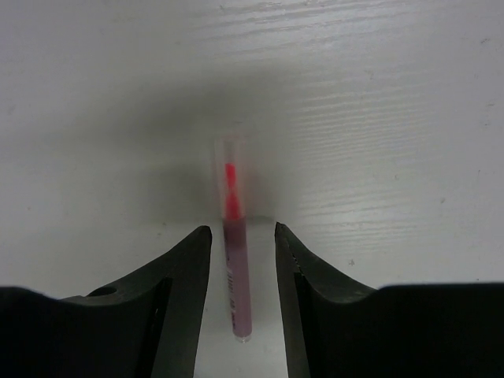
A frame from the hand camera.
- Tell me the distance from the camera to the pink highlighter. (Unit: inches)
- 6in
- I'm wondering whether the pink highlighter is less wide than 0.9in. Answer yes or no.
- yes
